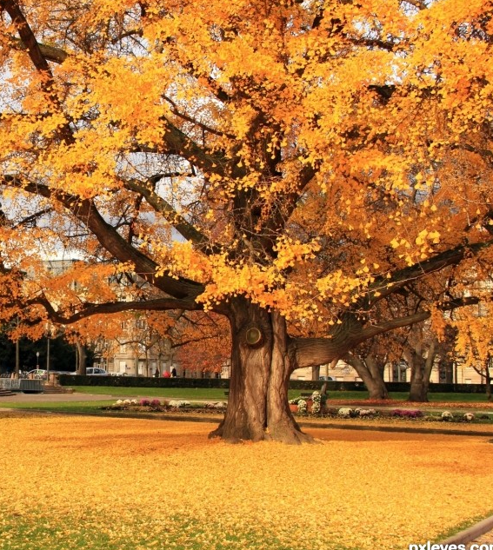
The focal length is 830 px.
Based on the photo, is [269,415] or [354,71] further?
[269,415]

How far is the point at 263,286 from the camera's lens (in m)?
13.7

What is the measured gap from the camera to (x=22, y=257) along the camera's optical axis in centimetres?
1921

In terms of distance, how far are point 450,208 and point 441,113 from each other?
27.5 feet

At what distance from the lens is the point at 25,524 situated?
27.3 feet

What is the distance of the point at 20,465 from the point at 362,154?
7624mm

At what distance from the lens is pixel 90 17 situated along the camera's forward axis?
16316 mm

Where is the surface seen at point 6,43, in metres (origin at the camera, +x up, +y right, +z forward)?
(4.44, -4.61, 15.99)

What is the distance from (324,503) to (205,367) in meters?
44.5

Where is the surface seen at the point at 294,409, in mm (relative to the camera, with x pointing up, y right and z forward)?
(-4766, 1691, 29556)

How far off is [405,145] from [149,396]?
3201 centimetres

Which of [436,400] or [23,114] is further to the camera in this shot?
[436,400]

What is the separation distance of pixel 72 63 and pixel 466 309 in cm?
1531

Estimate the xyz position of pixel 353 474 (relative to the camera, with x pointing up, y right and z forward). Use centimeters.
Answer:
(-306, 164, 1280)

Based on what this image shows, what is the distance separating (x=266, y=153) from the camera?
16.3 metres

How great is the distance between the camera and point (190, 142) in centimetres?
1659

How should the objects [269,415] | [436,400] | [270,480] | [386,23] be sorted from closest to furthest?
[270,480] → [386,23] → [269,415] → [436,400]

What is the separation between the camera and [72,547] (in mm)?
7290

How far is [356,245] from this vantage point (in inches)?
787

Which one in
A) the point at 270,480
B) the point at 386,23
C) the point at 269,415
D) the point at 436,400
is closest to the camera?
the point at 270,480

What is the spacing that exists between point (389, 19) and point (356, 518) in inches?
341

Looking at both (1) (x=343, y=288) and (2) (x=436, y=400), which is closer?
(1) (x=343, y=288)

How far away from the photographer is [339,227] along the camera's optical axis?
1882 centimetres
